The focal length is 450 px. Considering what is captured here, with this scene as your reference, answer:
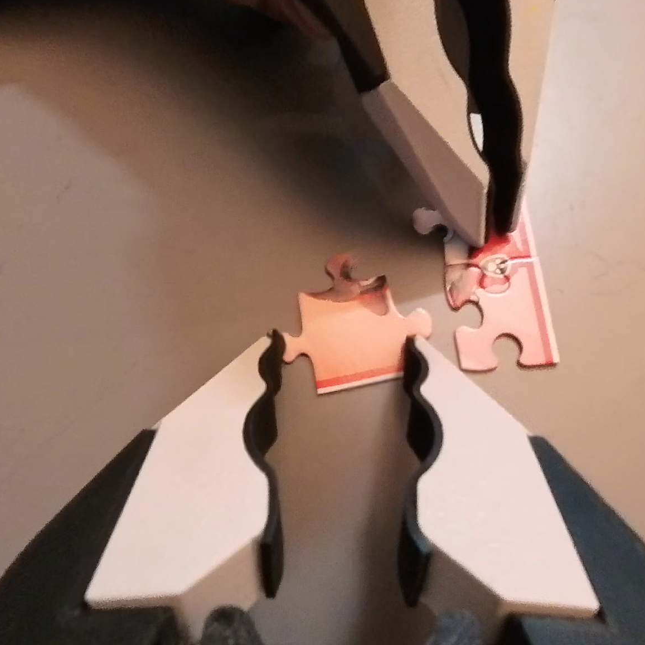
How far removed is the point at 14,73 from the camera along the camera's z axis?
0.222 meters

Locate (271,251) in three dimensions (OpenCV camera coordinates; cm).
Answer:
(-1.8, -2.5, 17.5)

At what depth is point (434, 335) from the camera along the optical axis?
0.513 feet

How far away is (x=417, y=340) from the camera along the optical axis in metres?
0.127

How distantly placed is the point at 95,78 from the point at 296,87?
0.088 m

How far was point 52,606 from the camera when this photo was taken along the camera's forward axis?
5.9cm

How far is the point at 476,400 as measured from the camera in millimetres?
98

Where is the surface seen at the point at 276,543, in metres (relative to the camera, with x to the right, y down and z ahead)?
(-0.007, 0.037, 0.071)

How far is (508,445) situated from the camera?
3.34 inches

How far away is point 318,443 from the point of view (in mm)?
145

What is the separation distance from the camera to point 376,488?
0.138 meters

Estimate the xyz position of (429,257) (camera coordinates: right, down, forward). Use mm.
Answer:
(41, -22, 168)

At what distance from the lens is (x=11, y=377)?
166 mm
